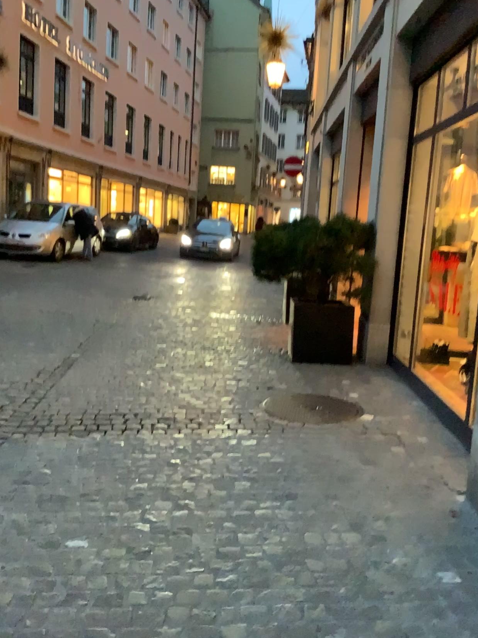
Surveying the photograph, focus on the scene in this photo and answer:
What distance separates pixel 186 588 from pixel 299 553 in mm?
502

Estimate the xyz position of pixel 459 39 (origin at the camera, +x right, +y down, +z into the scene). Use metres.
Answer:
(1.57, -1.99, 4.31)

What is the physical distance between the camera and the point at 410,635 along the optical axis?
79.7 inches

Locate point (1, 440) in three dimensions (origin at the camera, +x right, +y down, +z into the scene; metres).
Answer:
(-1.39, 0.71, 3.67)

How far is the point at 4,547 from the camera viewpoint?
2.48 meters

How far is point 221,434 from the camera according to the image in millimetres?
3886

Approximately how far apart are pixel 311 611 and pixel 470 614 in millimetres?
550

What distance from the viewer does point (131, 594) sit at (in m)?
2.20

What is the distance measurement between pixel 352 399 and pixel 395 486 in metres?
1.53

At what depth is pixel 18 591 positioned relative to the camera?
7.21 ft

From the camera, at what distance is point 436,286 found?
4.74 meters

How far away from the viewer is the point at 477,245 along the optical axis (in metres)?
3.73

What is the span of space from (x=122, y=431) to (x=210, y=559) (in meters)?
1.58

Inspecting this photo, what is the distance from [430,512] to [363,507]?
31 cm

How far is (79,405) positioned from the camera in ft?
14.3

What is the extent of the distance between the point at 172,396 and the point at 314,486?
68.8 inches

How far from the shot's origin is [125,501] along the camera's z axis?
2.92 meters

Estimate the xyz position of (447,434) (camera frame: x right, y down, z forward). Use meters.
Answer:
(1.37, 0.76, 4.04)
